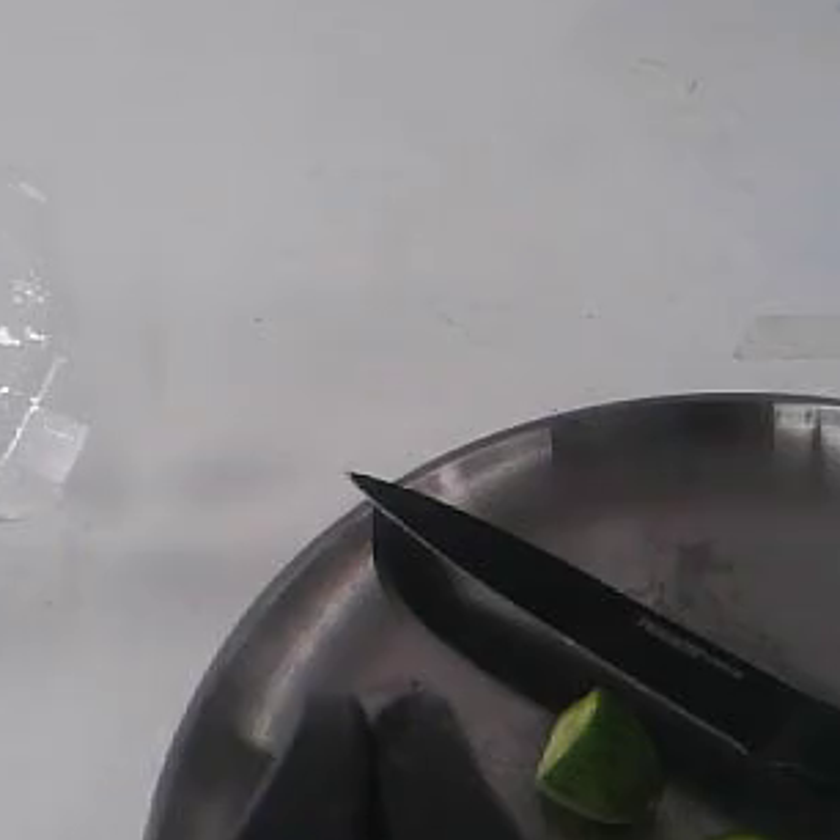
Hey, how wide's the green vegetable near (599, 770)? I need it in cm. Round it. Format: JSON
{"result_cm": 2}
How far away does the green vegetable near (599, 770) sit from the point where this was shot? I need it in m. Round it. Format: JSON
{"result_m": 0.26}
